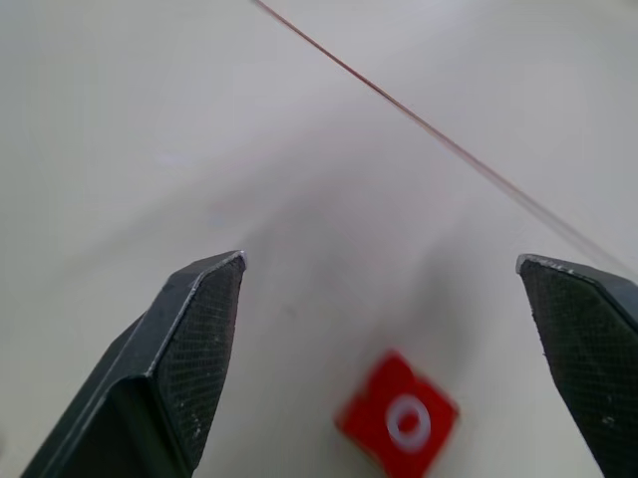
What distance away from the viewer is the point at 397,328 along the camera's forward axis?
134 millimetres

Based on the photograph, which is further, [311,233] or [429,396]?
[311,233]

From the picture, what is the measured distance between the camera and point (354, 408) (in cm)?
11.5

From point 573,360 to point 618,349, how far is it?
0.039 feet

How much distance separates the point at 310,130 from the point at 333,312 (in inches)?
3.34

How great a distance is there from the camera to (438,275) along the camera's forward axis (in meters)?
0.147

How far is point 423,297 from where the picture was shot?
0.464 feet

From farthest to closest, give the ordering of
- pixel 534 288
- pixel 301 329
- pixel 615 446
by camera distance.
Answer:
pixel 301 329
pixel 534 288
pixel 615 446

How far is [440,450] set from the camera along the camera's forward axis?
111 millimetres

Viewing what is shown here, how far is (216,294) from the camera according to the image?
8.3 cm

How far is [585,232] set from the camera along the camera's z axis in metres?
0.173

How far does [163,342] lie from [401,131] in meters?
0.152

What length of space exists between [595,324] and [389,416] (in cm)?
6.2

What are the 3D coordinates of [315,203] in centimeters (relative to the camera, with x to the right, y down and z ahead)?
(0.0, -1.4, 15.8)

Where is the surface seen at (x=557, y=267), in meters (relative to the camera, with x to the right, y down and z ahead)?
(0.052, 0.006, 0.083)

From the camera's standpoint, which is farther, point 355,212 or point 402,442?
point 355,212

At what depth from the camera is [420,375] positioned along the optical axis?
123mm

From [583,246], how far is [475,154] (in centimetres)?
6.2

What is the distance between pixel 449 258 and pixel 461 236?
0.013 metres

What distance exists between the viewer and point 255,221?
0.491ft

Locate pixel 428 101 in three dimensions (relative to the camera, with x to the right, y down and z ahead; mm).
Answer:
(56, -68, 193)

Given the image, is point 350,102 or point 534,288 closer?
point 534,288

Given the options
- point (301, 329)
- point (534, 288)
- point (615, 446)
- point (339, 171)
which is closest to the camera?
point (615, 446)
